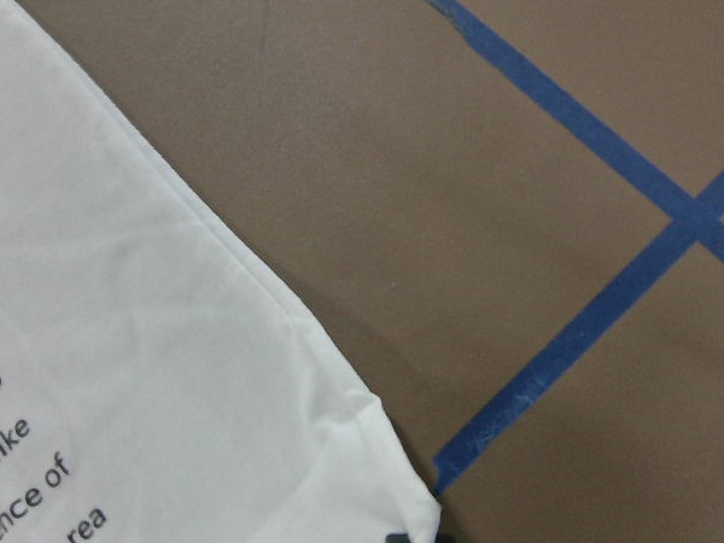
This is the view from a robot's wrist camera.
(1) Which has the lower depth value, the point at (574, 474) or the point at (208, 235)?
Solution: The point at (574, 474).
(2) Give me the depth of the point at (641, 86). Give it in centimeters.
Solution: About 18.8 centimeters.
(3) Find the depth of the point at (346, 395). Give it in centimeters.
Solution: About 18.2 centimeters.
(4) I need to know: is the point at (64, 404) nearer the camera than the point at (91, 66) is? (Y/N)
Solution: Y.
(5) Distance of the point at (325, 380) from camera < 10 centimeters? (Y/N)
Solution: N.
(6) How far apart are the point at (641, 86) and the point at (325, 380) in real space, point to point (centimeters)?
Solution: About 14.6 centimeters.
